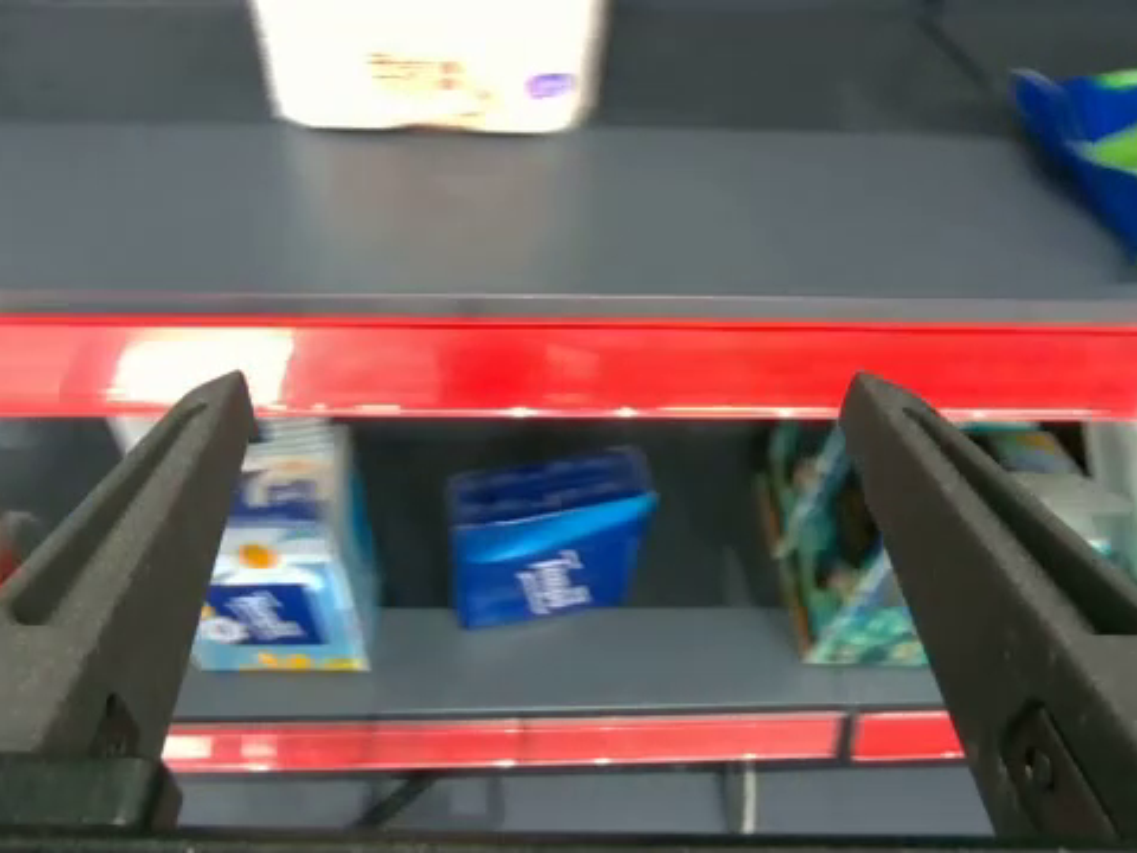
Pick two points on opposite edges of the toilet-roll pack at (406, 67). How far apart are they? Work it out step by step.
Real span ≈ 16.4 cm
Edge pixels: (264, 67), (598, 67)
Apparent span = 598 - 264 = 334 px
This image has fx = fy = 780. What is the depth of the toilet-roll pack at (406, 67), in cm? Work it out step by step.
Depth = focal length × real span / apparent span = 780 × 16.4 / 334 = 38.3 cm
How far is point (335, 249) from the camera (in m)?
0.33
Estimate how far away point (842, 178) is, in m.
0.37
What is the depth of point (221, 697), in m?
0.63
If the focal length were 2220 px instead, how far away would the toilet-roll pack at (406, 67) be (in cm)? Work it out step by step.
Depth = focal length × real span / apparent span = 2220 × 16.4 / 334 = 109.0 cm
